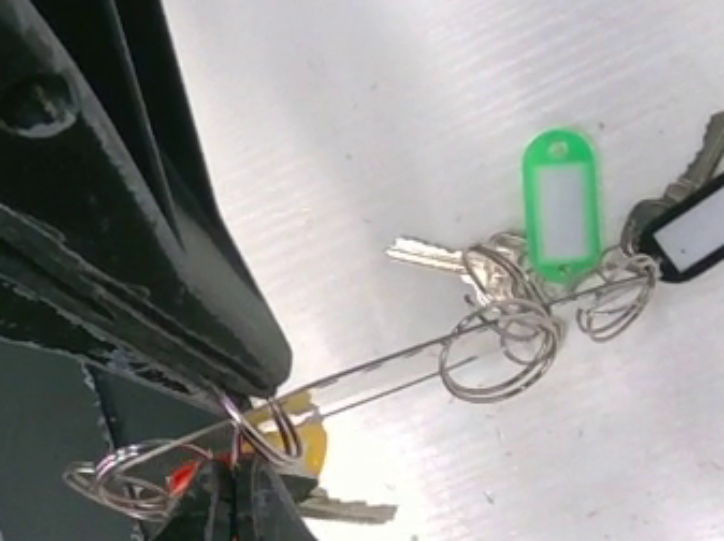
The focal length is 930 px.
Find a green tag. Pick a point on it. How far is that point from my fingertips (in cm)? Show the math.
Where the fingertips would meet: pixel (236, 477), depth ≈ 14.9 cm
Green tag: pixel (561, 155), depth ≈ 29.4 cm
Forward = object depth - fingertip depth = 29.4 - 14.9 = 14.5 cm
Right of the fingertips ≈ 10.2 cm
Down from the fingertips ≈ -8.5 cm
Total distance = sqrt(forward^2 + right^2 + down^2) = sqrt(14.5^2 + 10.2^2 + (-8.5)^2) = 19.7 cm
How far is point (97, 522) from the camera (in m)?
0.372
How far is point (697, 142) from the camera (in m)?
0.280
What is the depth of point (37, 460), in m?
0.384
